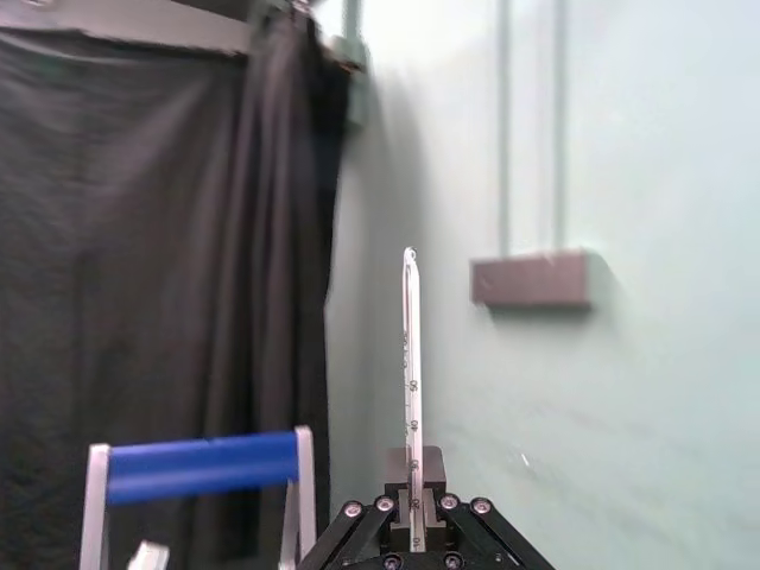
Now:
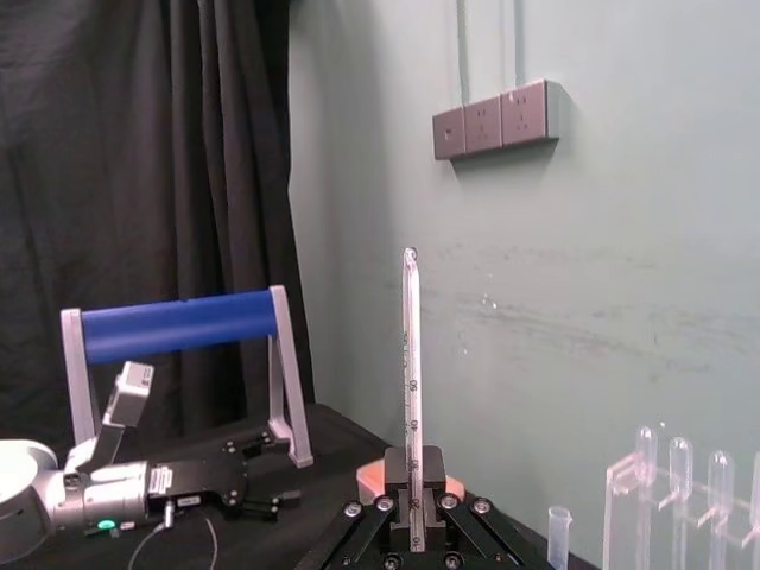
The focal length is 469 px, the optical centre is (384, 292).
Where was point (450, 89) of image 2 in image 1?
[491, 238]
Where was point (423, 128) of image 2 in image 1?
[461, 269]
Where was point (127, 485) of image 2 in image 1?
out of view
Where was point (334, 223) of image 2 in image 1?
[367, 342]
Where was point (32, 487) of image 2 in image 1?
out of view
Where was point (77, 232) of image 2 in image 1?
[123, 333]
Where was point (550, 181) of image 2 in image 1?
[587, 344]
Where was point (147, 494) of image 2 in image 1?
out of view
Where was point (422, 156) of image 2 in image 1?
[459, 295]
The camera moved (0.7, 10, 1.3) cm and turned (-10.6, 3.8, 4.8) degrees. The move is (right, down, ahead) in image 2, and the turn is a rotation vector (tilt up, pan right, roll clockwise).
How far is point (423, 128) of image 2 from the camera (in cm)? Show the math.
In image 1: (461, 269)
Lens distortion: small
Without the rotation = (461, 269) rotated by (10.6, -3.8, -4.8) degrees = (425, 176)
Shift in y = 176 - 128 = 48 px
Pixels from centre = 176 - 292 = -116 px
Depth = (focal length × move down - pixels from centre × move ahead) / shift = (469 × 10 - (-116) × 1.3) / 48 = (4690 - (-150.8)) / 48 = 4840.8 / 48 = 100.9 cm
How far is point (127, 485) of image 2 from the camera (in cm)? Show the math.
In image 1: out of view, so can't triangulate
Depth ≈ 44.7 cm
